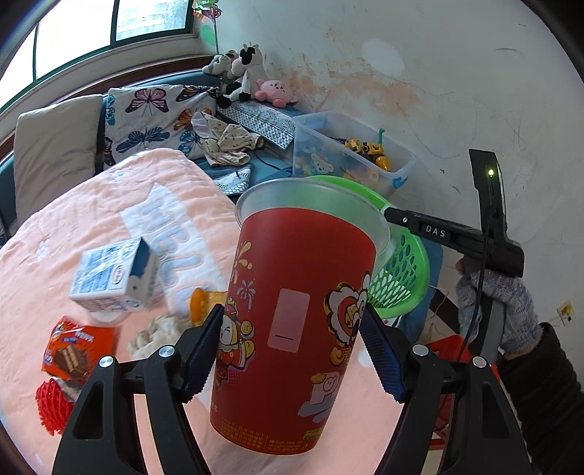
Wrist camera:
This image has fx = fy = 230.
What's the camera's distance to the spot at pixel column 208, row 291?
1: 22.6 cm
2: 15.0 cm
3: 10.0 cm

1

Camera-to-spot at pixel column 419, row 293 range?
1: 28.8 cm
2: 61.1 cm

1

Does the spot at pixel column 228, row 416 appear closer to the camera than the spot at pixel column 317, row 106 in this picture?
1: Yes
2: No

1

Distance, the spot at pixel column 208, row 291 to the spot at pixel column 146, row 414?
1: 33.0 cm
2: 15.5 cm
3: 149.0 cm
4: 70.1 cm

2

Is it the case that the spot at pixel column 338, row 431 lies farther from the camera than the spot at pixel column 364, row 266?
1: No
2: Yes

2

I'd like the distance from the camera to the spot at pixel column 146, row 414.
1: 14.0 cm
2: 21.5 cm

1

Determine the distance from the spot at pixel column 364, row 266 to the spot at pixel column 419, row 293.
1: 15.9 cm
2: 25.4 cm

2

